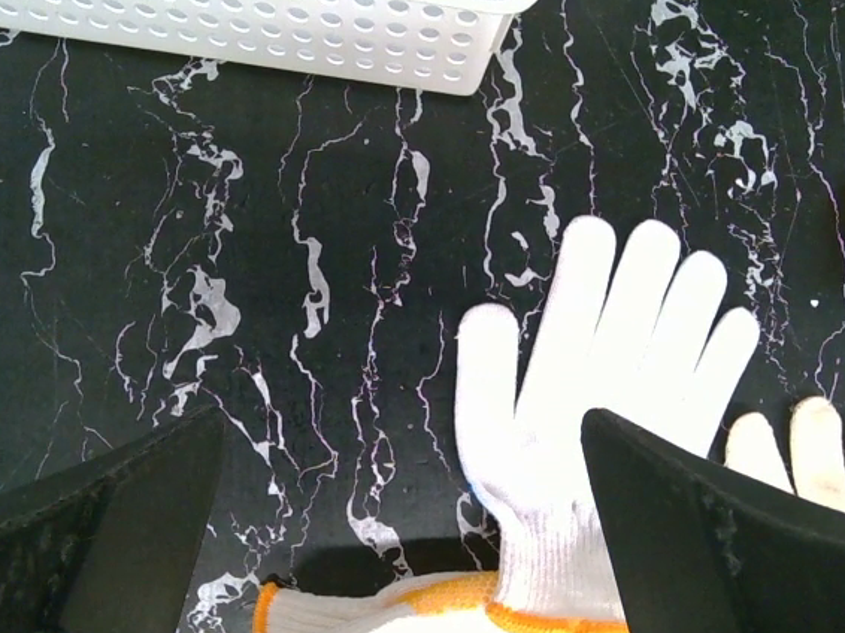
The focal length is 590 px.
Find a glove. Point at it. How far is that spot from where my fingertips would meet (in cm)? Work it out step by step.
Where the fingertips would meet: at (402, 420), depth ≈ 14.9 cm
Glove: at (630, 350), depth ≈ 30.4 cm
Forward = object depth - fingertip depth = 30.4 - 14.9 = 15.5 cm
Right of the fingertips ≈ 11.8 cm
Down from the fingertips ≈ -1.7 cm
Total distance = √(forward² + right² + down²) = √(15.5² + 11.8² + (-1.7)²) = 19.6 cm
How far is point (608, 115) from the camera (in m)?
0.32
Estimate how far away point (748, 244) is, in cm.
31.9
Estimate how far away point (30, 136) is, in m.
0.30
